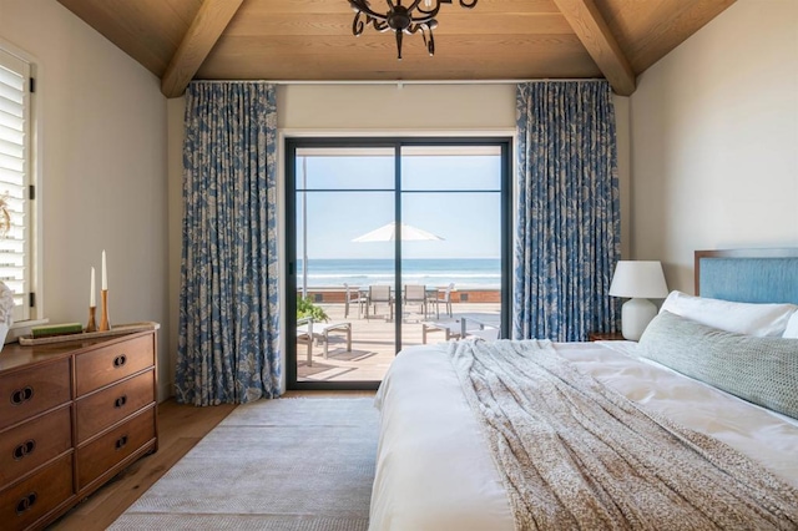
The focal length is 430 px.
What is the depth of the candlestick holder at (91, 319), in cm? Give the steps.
Endpoints: (91, 306), (91, 332)
True span ≈ 14.2 cm
Span in pixels = 332 - 306 = 26 px
Distance = focal length × true span / span in pixels = 430 × 14.2 / 26 = 234.8 cm
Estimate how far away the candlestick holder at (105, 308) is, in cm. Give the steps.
Endpoints: (104, 289), (104, 331)
True span ≈ 23.7 cm
Span in pixels = 331 - 289 = 42 px
Distance = focal length × true span / span in pixels = 430 × 23.7 / 42 = 242.6 cm
